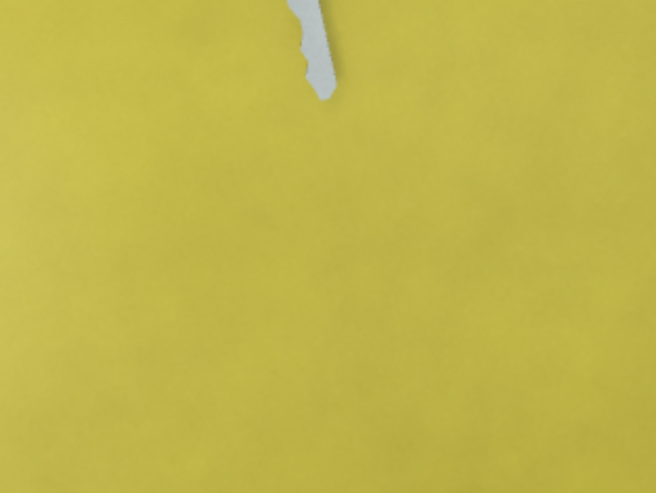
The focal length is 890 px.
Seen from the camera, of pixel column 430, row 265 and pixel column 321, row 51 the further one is pixel column 430, row 265.
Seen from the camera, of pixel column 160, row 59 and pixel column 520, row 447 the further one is pixel column 520, row 447.
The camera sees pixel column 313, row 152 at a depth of 21.5 centimeters.
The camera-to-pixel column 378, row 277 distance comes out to 23.8 centimeters.
